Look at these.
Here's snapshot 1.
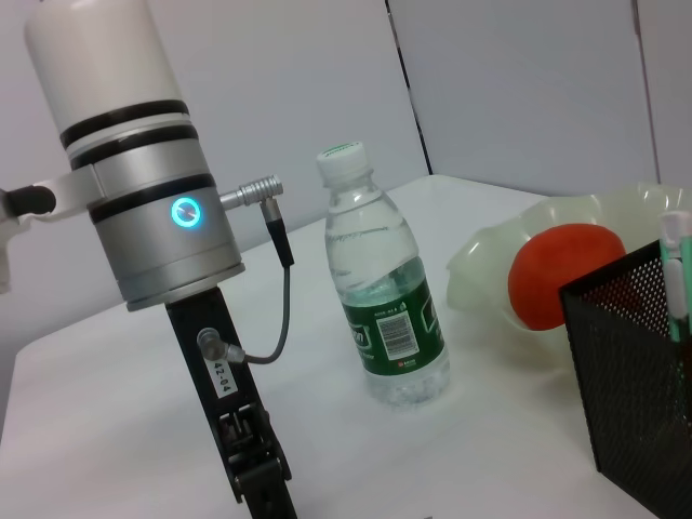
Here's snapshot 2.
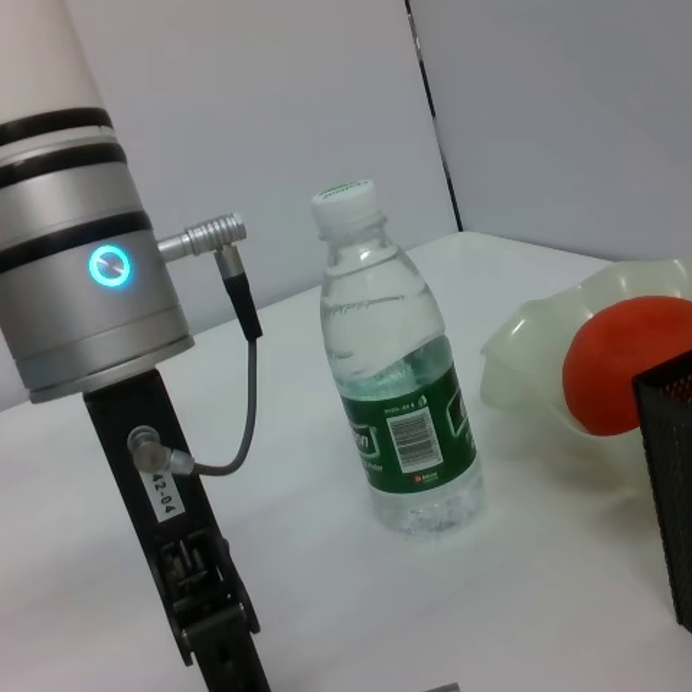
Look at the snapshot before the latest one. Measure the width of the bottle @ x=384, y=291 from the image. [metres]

0.057

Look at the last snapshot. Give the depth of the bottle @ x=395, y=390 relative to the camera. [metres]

0.409

